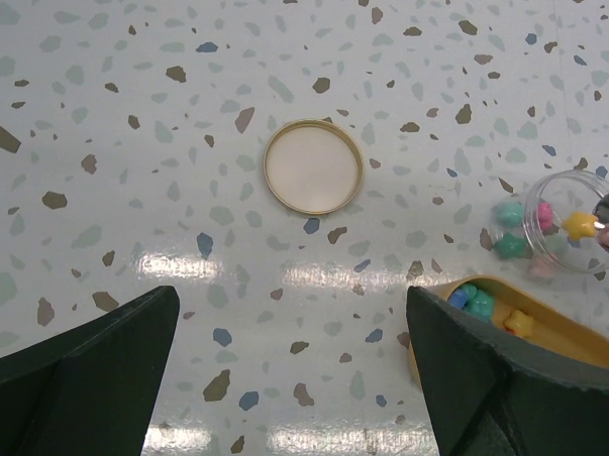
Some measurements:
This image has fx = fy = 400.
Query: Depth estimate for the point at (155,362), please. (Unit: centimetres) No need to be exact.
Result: 13 centimetres from the camera.
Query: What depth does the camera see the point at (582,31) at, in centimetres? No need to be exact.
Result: It's about 42 centimetres away.
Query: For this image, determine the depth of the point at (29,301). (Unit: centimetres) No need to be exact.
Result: 29 centimetres or so.
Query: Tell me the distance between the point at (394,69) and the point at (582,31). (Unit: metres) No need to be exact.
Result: My estimate is 0.23 metres.
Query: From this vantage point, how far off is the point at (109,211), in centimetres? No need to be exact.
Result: The camera is 32 centimetres from the point at (109,211).
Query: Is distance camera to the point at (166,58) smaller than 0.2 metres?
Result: No
